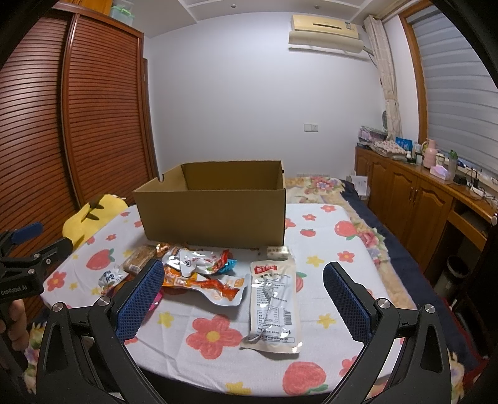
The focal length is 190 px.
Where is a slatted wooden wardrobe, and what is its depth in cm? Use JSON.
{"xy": [104, 129], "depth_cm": 81.8}
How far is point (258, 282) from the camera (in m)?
0.277
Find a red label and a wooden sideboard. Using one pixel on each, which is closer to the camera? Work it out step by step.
Red label: at (258, 269), depth ≈ 30.5 cm
Wooden sideboard: at (408, 191), depth ≈ 105.4 cm
Comparison: 30.5 < 105.4
Closer to the camera: red label
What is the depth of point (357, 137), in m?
1.925
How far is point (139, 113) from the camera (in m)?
1.127
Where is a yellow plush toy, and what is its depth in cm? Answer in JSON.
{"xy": [97, 213], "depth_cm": 67.2}
